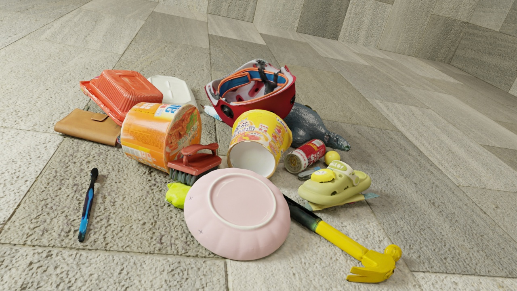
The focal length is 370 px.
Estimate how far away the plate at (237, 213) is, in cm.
64.9
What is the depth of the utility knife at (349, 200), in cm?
79.2
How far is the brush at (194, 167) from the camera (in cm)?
74.5
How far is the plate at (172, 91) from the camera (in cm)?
110.1
